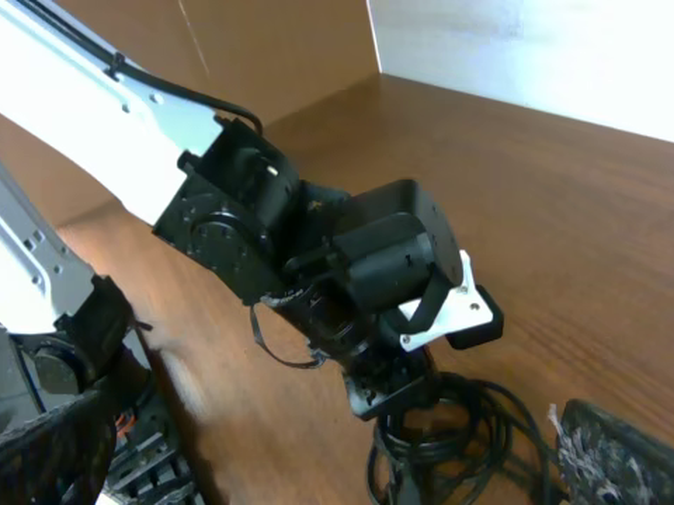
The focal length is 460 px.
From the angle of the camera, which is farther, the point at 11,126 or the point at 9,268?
the point at 11,126

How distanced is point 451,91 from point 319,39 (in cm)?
31.3

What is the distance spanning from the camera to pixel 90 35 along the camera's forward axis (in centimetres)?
24.6

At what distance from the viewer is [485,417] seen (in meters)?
0.390

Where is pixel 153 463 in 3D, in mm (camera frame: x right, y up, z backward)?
(-165, -190, -409)

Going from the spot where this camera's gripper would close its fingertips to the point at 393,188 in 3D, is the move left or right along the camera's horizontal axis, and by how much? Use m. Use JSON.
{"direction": "right", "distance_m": 0.032}

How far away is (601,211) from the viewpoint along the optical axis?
1.861 ft

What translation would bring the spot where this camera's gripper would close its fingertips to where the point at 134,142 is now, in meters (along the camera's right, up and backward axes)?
(-0.103, 0.090, -0.135)

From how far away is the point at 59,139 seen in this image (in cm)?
23.5

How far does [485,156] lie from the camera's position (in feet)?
2.375

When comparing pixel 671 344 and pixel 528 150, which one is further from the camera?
pixel 528 150

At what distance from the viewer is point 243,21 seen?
35.45 inches

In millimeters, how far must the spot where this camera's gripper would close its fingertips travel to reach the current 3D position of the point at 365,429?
346

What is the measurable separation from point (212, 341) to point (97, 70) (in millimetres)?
377

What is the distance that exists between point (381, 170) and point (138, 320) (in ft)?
1.432

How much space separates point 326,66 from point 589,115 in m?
0.571

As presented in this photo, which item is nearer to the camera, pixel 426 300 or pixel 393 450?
pixel 426 300

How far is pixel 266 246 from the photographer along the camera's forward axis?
0.249 m

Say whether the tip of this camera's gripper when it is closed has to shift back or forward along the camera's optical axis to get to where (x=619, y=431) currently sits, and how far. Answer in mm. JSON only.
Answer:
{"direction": "back", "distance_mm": 19}

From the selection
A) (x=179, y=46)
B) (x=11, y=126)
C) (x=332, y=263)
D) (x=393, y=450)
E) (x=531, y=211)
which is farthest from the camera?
(x=179, y=46)

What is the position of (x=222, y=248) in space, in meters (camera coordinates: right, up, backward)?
(-0.062, 0.002, -0.249)

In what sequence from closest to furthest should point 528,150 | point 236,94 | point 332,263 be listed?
point 332,263
point 528,150
point 236,94

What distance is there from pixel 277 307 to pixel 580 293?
0.354m

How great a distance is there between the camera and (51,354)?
36.6 cm

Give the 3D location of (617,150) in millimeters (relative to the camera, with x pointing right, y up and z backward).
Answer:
(408, 148, -656)

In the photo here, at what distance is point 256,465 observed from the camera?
0.414 m

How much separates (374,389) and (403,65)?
893mm
